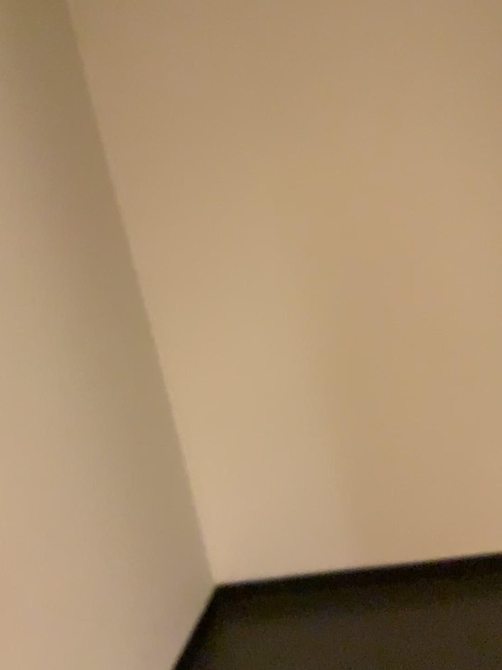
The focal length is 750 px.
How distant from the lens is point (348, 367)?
3.09 meters

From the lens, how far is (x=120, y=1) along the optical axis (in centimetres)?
303

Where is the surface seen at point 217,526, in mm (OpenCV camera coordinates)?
(-150, 850, 3313)

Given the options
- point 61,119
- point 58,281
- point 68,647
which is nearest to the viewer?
point 68,647

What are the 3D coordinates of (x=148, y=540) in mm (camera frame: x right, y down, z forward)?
(-390, 778, 2828)

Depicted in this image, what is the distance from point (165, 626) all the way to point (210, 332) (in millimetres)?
1179

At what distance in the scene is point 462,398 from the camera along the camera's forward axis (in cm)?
302

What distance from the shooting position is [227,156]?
305cm

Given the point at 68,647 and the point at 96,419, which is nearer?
the point at 68,647

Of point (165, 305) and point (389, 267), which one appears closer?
point (389, 267)

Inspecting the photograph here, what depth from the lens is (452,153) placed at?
2877 millimetres

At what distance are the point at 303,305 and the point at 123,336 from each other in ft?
2.42

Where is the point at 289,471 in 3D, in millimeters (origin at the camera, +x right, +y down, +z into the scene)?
(166, 585, 3211)

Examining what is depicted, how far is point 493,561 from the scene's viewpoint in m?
3.09

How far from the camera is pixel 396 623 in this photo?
9.20 feet

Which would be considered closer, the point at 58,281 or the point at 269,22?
the point at 58,281

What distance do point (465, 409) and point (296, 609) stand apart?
3.53 feet

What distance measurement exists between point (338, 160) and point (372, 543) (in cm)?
160

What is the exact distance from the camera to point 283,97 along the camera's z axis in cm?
297

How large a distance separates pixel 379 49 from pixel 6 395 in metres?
1.88

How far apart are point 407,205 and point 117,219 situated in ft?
3.87

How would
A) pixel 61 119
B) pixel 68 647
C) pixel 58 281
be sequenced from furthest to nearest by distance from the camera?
1. pixel 61 119
2. pixel 58 281
3. pixel 68 647

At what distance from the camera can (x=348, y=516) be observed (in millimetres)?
3190
